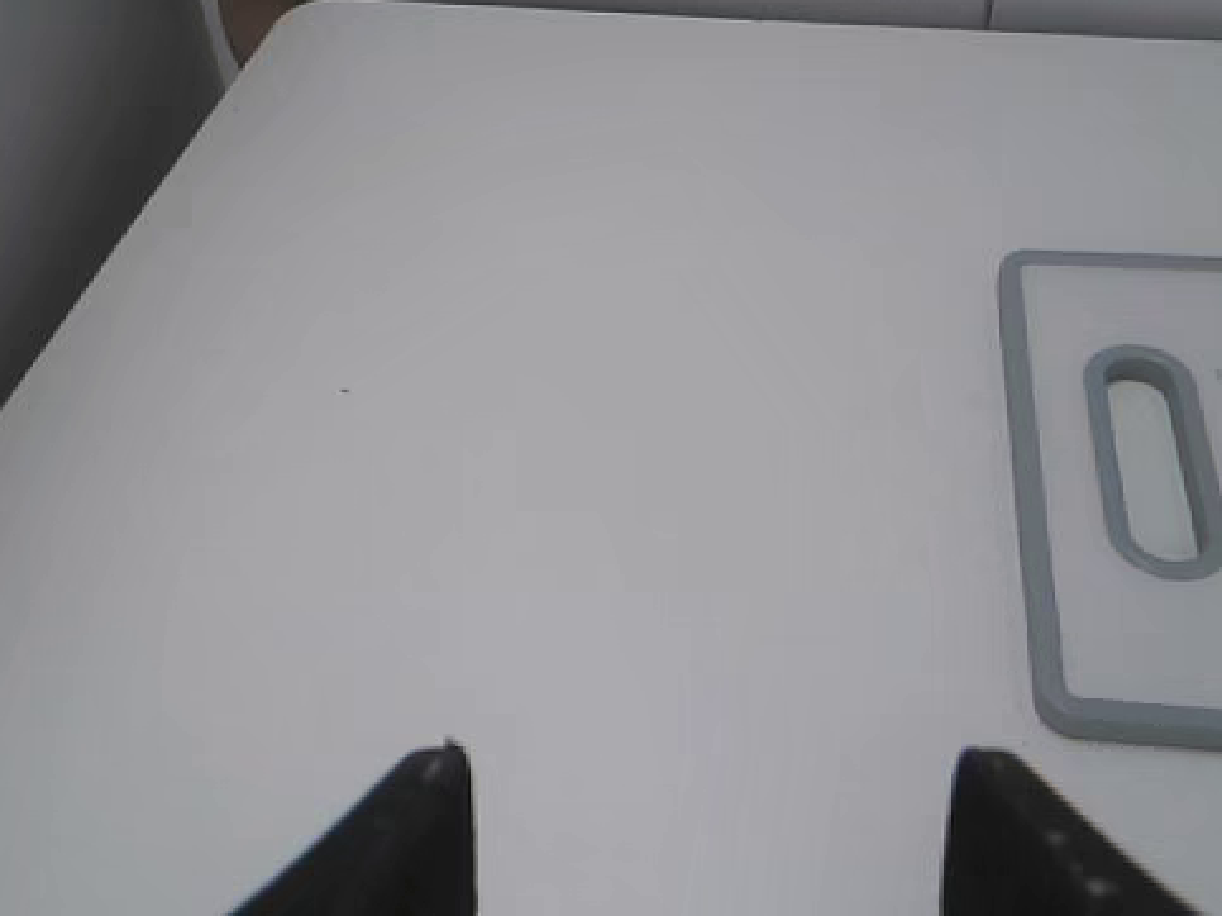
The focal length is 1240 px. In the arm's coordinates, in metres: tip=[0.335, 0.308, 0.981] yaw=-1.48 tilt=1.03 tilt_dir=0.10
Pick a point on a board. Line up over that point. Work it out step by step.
Board: pixel (1046, 502)
Where the gripper would land: below the image
Error right in the image ≈ 0.121 m
Error up in the image ≈ 0.227 m
Image right, in the arm's axes = (cos(yaw), sin(yaw)) = (cos(-1.48), sin(-1.48)) = (0.091, -0.996)
Image up, in the arm's axes = (-sin(yaw), cos(yaw)) = (0.996, 0.091)
Move = error right × image right + error up × image up = 0.121 × (0.091, -0.996) + 0.227 × (0.996, 0.091) = (0.237, -0.100) m
Target = tip + move = (0.335, 0.308) + (0.237, -0.100) = (0.572, 0.208) m
Length of the move = √(0.237² + (-0.100)²) = 0.257 m
Already lined up (within 0.02 m)? 0.257 ≥ 0.02, so no
